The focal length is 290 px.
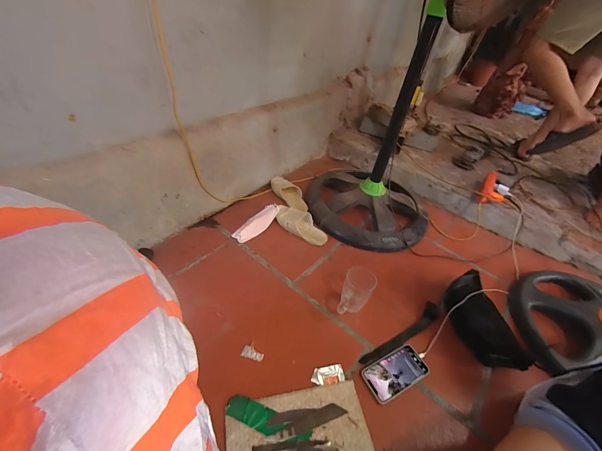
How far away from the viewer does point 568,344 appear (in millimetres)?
766

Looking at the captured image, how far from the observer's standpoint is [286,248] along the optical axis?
0.93 meters

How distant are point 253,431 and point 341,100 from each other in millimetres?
1266

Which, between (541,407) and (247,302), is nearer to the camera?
(541,407)

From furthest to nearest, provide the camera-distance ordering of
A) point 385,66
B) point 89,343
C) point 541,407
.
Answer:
1. point 385,66
2. point 541,407
3. point 89,343

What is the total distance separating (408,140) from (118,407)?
1475 mm

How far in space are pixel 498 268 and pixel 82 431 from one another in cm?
113.3

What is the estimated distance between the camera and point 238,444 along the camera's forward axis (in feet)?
1.77

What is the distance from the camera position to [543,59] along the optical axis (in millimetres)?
1222

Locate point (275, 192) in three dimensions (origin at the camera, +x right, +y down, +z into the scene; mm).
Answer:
(-98, -124, 1105)

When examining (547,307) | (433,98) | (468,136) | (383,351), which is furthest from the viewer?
(433,98)

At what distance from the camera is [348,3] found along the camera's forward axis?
3.861 ft

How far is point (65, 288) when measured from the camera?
0.350 feet

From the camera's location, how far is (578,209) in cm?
118.3

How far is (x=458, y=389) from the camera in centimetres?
67.1

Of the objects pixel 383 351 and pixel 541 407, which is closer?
pixel 541 407

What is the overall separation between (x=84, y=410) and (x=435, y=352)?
0.79 meters

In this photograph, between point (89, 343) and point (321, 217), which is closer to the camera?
point (89, 343)

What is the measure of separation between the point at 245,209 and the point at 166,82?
1.503ft

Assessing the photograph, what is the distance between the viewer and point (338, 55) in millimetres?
1362

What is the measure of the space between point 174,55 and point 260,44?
32.5 centimetres

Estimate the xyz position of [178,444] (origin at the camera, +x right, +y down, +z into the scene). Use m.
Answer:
(-0.055, 0.098, 0.131)

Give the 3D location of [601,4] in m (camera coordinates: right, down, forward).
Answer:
(1.080, -0.795, 1.044)
